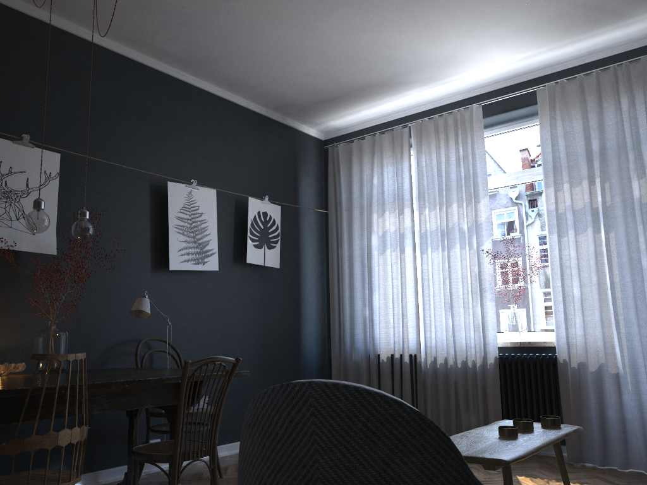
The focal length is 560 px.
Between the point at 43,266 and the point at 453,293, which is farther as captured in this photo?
the point at 453,293

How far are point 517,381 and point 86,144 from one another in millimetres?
3546

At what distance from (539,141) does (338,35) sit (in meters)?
1.95

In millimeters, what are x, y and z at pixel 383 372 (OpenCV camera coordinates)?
(528, 1063, 4901)

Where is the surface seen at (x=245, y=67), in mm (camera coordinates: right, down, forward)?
(-612, -1442, 4397)

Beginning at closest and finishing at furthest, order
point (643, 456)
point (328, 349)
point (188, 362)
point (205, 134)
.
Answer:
point (188, 362) < point (643, 456) < point (205, 134) < point (328, 349)

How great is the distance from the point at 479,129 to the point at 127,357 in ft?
10.6

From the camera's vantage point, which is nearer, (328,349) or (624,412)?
(624,412)

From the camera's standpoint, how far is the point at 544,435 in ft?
6.25

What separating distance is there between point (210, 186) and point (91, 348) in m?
1.61

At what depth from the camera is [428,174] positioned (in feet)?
15.8

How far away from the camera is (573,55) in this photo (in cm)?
430

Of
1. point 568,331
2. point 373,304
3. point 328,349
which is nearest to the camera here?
point 568,331

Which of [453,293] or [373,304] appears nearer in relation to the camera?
[453,293]

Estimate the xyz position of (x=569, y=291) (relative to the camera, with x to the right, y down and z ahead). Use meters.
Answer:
(1.75, 0.29, 3.99)

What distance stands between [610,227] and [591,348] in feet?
2.78

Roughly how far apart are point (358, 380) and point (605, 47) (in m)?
3.37

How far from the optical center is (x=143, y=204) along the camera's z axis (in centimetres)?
406

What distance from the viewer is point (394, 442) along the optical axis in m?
0.97

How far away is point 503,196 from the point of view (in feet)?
15.8

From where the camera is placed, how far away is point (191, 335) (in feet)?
14.0

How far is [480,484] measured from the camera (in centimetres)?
102

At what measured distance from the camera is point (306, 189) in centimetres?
558
